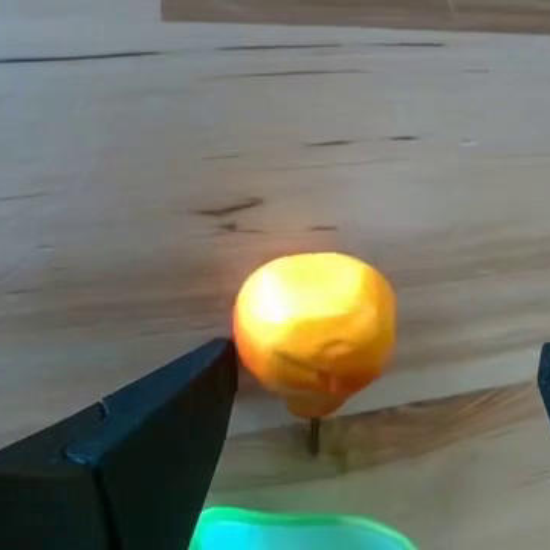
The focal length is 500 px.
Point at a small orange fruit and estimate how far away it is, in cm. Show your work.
Location: (312, 336)
Endpoints: (264, 389), (364, 261)
Size in the image = sqrt((364 - 264)**2 + (389 - 261)**2) = 162 px
Actual size ~ 3.0 cm
Distance from the camera = focal length * actual size / size in the image = 500 * 3.0 / 162 = 9.3 cm
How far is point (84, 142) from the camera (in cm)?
9.2
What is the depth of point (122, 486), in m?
0.062
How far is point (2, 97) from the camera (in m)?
0.087
